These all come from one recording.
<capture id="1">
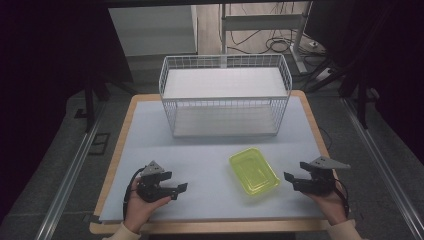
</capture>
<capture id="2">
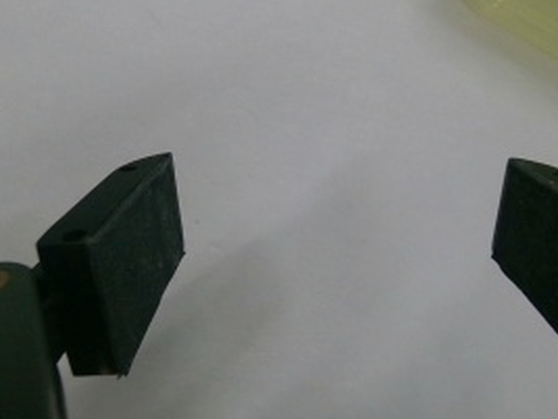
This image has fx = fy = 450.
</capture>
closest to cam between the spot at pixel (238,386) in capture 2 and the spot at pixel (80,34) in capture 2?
spot at pixel (238,386) in capture 2
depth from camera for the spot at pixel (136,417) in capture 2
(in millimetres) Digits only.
114
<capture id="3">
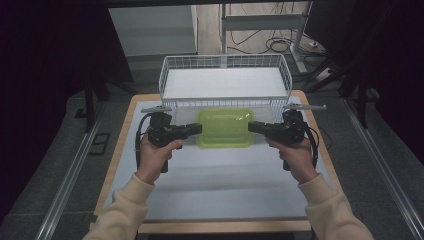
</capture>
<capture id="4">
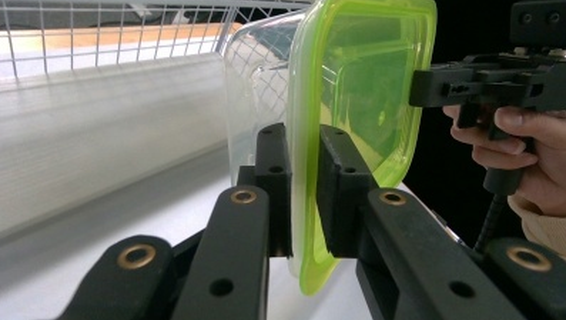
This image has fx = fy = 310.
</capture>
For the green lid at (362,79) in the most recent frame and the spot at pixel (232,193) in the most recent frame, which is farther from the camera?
green lid at (362,79) in the most recent frame
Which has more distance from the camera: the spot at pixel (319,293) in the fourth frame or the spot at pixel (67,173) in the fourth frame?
spot at pixel (319,293) in the fourth frame
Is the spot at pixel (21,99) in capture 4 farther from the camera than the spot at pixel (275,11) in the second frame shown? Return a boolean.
true
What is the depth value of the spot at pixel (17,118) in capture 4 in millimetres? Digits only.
273
